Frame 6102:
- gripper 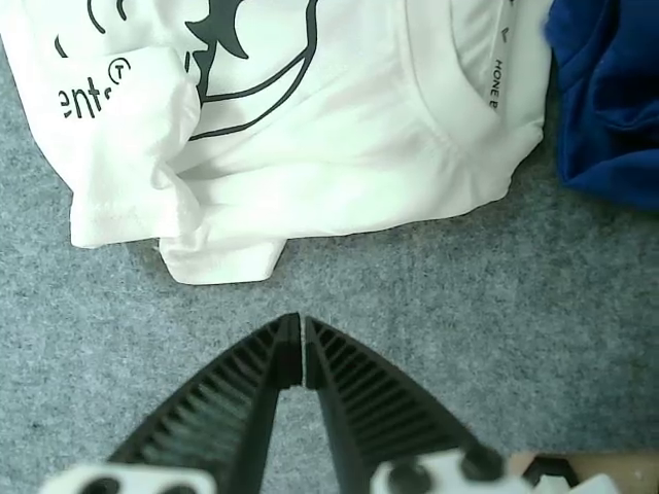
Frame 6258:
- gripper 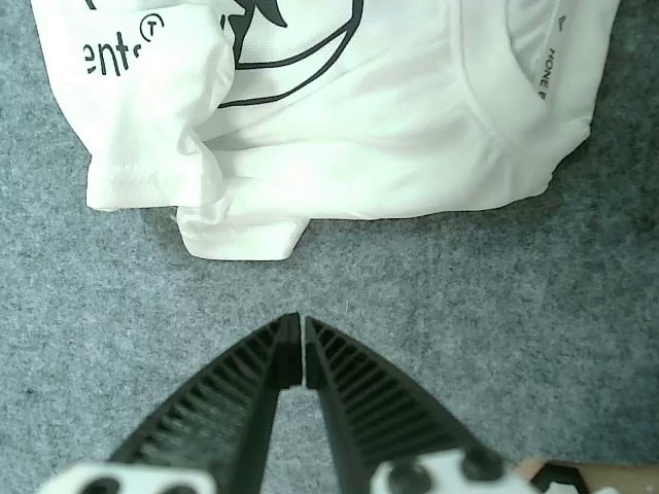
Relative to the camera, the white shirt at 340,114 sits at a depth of 7.7 in.
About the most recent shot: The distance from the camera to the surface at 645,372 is 7.6 in.
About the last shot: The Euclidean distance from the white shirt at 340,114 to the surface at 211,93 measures 2.1 in.
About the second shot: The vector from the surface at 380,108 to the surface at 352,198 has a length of 1.5 in.
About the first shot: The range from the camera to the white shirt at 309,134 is 8.0 in.
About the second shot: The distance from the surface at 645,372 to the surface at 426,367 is 3.5 in.
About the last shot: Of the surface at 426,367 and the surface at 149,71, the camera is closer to the surface at 149,71.
